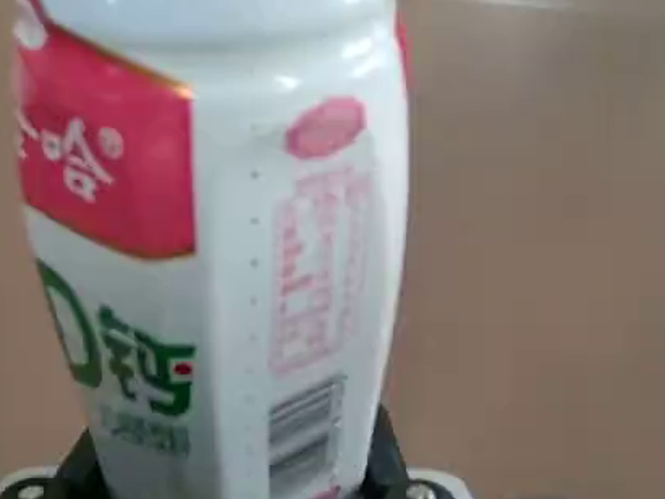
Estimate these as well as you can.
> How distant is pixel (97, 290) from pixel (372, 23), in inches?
Roughly 1.9 inches
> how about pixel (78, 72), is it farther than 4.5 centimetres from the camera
Yes
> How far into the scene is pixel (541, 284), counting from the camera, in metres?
Roughly 0.269 metres
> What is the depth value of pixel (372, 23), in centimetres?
Roughly 7.2 centimetres
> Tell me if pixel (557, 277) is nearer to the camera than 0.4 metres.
Yes
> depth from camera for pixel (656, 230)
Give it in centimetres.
Roughly 30.0 centimetres
